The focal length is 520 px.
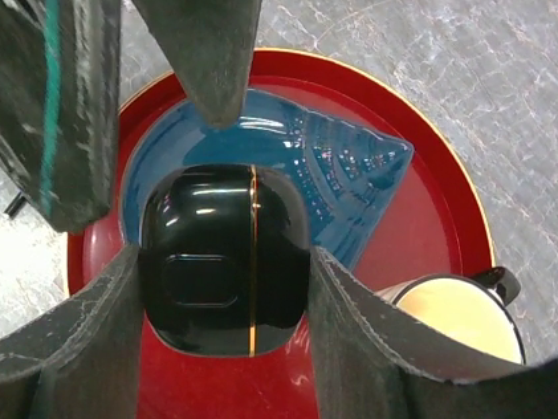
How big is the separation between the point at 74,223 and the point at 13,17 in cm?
3.7

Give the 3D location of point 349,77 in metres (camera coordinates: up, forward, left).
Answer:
(0.103, 0.407, -0.054)

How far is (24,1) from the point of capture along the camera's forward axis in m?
0.076

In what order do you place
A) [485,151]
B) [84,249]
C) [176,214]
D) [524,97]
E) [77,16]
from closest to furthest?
[77,16]
[176,214]
[84,249]
[485,151]
[524,97]

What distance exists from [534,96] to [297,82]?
0.229 m

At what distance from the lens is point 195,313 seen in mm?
133

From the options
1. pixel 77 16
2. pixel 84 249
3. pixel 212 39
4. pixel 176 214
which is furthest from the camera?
pixel 84 249

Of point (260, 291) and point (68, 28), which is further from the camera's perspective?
point (260, 291)

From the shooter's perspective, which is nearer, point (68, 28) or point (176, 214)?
point (68, 28)

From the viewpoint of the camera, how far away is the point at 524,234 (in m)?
0.439

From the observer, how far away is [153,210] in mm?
131

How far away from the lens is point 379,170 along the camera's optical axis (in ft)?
1.243

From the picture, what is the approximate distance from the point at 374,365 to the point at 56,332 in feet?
0.171

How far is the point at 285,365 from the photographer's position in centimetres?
35.2

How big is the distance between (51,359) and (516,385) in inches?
2.35

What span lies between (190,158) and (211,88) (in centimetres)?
17.4

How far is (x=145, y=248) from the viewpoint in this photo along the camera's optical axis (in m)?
0.132

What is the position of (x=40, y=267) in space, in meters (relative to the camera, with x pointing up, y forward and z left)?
(-0.038, 0.328, 0.156)

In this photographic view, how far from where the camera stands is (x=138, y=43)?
390mm

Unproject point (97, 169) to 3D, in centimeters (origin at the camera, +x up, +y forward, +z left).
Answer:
(0.7, 8.8, 3.2)

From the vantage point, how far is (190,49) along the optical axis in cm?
16.9

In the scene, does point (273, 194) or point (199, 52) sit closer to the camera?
point (273, 194)

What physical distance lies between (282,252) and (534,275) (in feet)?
1.189
